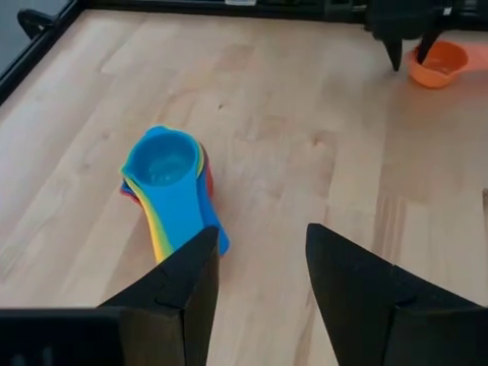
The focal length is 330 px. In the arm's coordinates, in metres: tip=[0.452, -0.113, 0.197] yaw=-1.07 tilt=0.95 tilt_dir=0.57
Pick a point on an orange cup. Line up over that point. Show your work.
Orange cup: at (453, 59)
Spot straight below the gripper: (271, 342)
Gap right in the picture ≈ 0.232 m
Gap up in the picture ≈ 0.293 m
Picture right, in the arm's axes = (cos(yaw), sin(yaw)) = (cos(-1.07), sin(-1.07)) = (0.480, -0.877)
Picture up, in the arm's axes = (-sin(yaw), cos(yaw)) = (0.877, 0.480)
Move = gap right × picture right + gap up × picture up = 0.232 × (0.480, -0.877) + 0.293 × (0.877, 0.480) = (0.368, -0.063) m
Target = tip + move = (0.452, -0.113) + (0.368, -0.063) = (0.820, -0.176) m
Distance to move = √(0.368² + (-0.063)²) = 0.373 m
Lined up already (within 0.02 m)? 0.373 ≥ 0.02, so no
